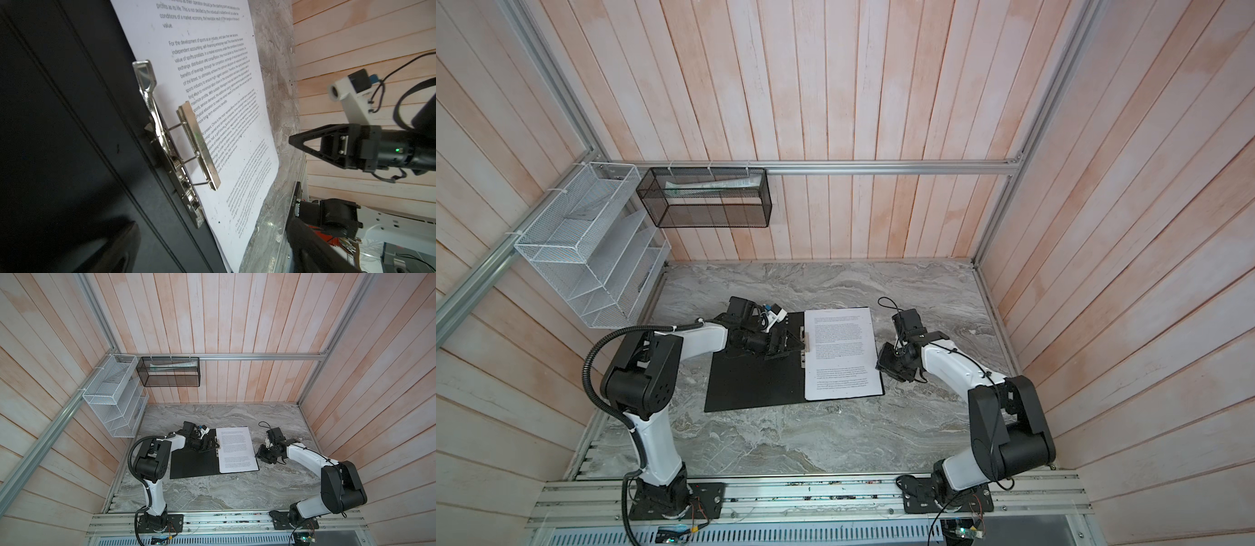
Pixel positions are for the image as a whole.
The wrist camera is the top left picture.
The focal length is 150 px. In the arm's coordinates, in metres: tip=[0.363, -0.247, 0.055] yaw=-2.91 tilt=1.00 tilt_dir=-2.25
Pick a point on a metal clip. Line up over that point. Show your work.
Metal clip: at (198, 146)
Where the gripper would land: (172, 212)
Offset right in the picture ≈ 0.002 m
Offset up in the picture ≈ 0.048 m
Picture right, in the arm's axes = (cos(yaw), sin(yaw)) = (cos(-2.91), sin(-2.91)) = (-0.973, -0.230)
Picture up, in the arm's axes = (-sin(yaw), cos(yaw)) = (0.230, -0.973)
Move = offset right * picture right + offset up * picture up = 0.002 * (-0.973, -0.230) + 0.048 * (0.230, -0.973) = (0.009, -0.047) m
Target = tip + move = (0.363, -0.247) + (0.009, -0.047) = (0.372, -0.294) m
Distance to move = sqrt(0.009^2 + (-0.047)^2) = 0.048 m
Lined up before the move (within 0.02 m)? 0.048 >= 0.02, so no
